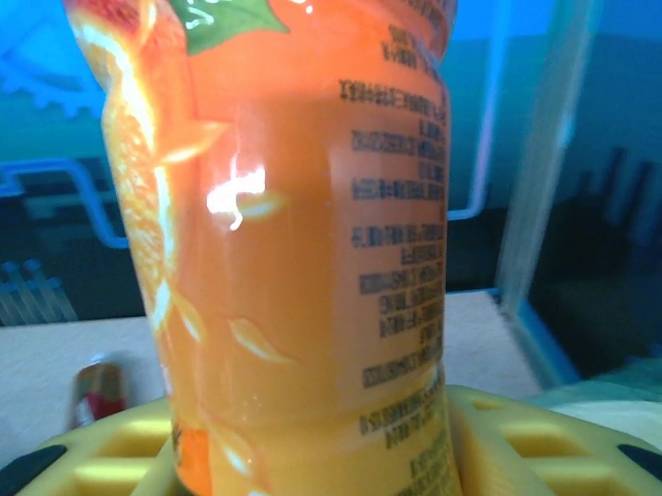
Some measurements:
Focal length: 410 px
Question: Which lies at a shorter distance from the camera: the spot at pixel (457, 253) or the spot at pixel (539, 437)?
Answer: the spot at pixel (539, 437)

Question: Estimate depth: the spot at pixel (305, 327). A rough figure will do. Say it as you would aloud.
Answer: five centimetres

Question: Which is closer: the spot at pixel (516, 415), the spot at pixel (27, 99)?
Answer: the spot at pixel (516, 415)

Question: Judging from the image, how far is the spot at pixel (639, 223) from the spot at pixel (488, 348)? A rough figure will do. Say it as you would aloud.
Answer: twenty-seven centimetres

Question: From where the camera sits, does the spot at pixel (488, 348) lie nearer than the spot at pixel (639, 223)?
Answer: no

